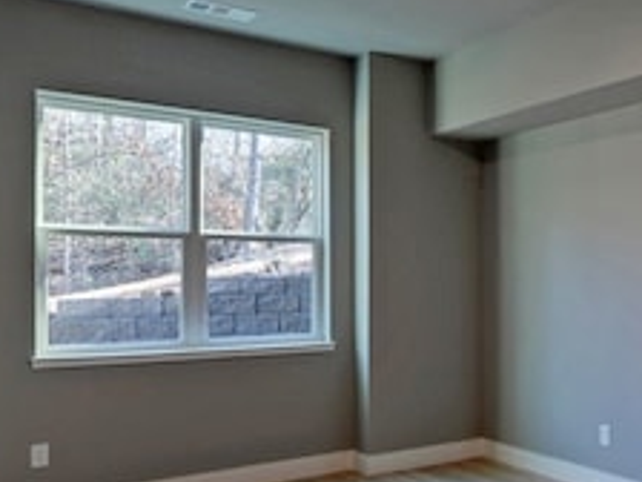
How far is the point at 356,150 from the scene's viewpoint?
5.73 meters

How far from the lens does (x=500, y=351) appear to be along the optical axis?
18.7ft

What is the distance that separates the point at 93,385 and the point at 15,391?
376mm

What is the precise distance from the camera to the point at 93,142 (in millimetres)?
5116

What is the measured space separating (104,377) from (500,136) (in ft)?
9.47

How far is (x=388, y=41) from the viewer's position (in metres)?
5.30

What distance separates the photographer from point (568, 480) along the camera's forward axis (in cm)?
497

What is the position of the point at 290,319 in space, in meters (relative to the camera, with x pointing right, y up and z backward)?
(-0.15, -0.52, -5.65)

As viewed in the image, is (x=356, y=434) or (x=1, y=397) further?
(x=356, y=434)

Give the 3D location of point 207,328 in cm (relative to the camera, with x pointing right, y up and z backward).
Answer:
(-63, -53, -534)

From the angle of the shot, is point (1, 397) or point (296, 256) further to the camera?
point (296, 256)

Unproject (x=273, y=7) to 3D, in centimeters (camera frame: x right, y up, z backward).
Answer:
(-21, 125, -477)

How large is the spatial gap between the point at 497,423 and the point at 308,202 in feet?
6.50

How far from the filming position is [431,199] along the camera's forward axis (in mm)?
5768

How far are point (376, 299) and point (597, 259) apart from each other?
1.49m

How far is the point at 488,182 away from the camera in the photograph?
587 centimetres

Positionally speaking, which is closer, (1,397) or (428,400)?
(1,397)

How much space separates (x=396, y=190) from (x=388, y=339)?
0.99 metres

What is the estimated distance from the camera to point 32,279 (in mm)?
4880

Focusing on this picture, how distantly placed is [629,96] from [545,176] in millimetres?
1063

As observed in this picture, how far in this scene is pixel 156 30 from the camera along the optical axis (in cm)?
522
